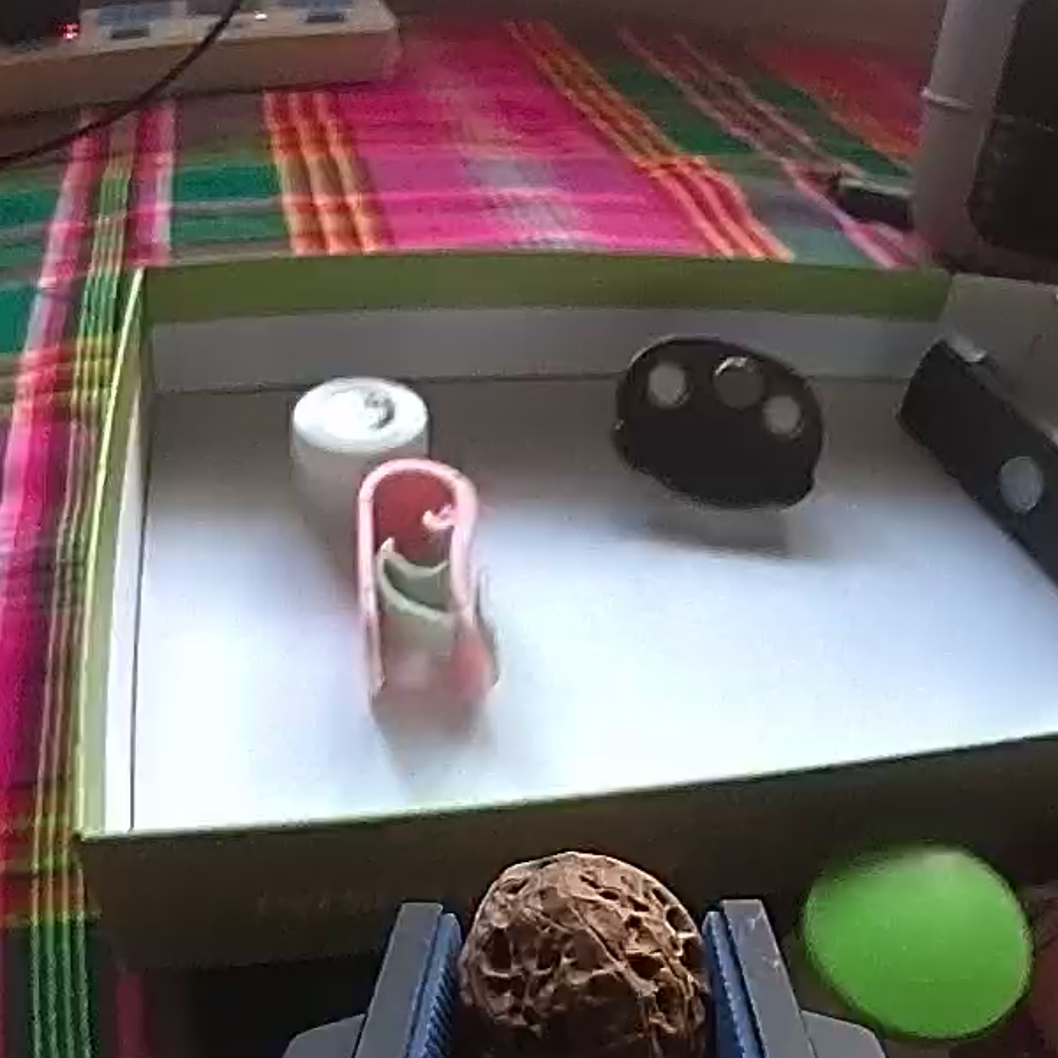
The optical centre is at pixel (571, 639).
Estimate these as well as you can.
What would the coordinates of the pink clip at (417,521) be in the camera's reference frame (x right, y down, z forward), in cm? (-3.0, -2.5, 19.8)
